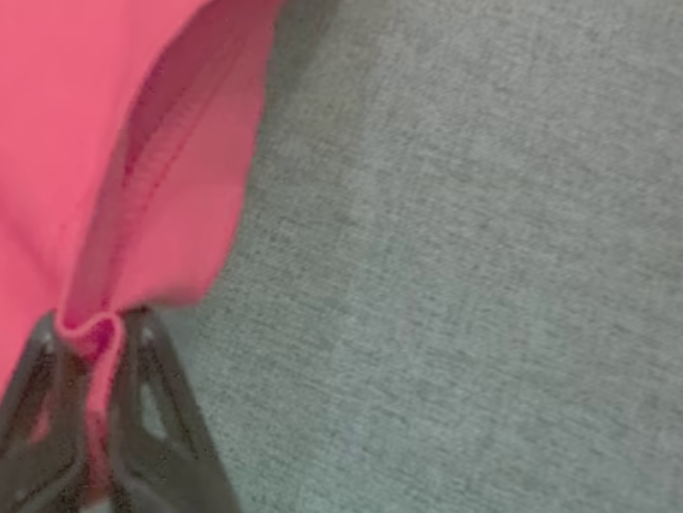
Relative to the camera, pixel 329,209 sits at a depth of 0.192m.
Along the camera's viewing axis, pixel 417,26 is 0.212m out.
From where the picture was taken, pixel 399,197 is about 0.196m away.
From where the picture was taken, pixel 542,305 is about 0.195m away.
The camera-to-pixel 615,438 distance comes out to 0.189m.
